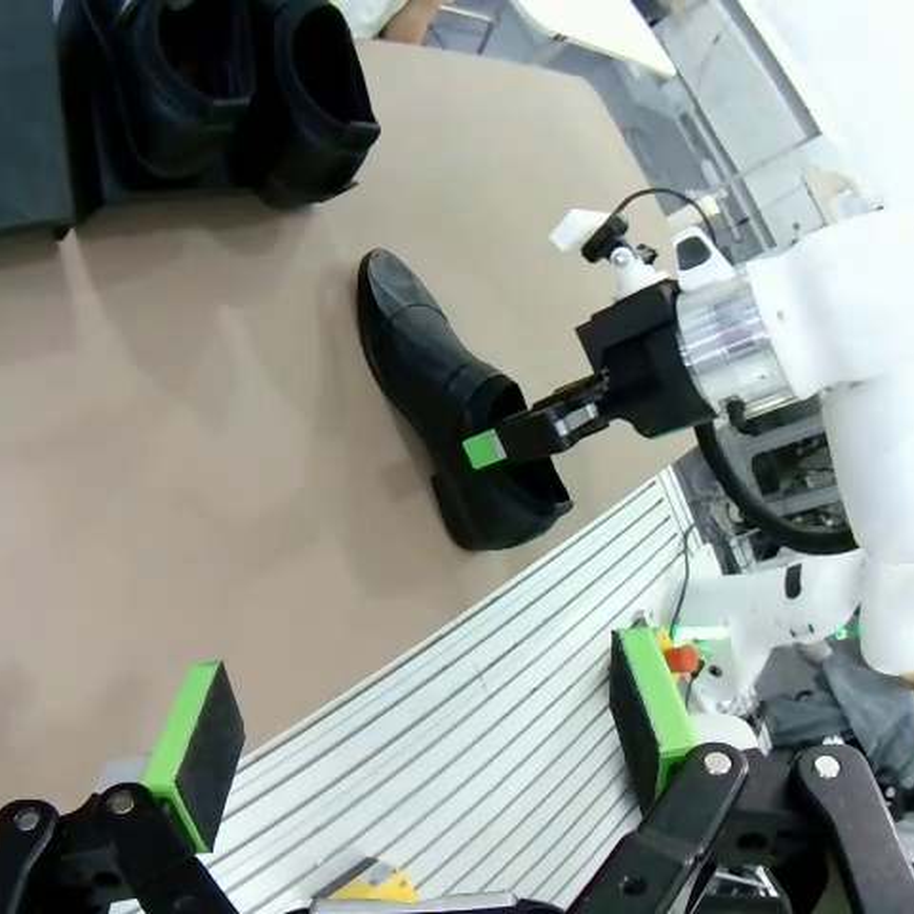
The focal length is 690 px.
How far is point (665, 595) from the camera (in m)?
0.965
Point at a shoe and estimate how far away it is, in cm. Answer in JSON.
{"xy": [452, 395], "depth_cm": 52.1}
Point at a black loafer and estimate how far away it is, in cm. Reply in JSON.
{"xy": [307, 132], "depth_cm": 39.6}
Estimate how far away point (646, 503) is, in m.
1.002
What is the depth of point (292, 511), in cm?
49.5
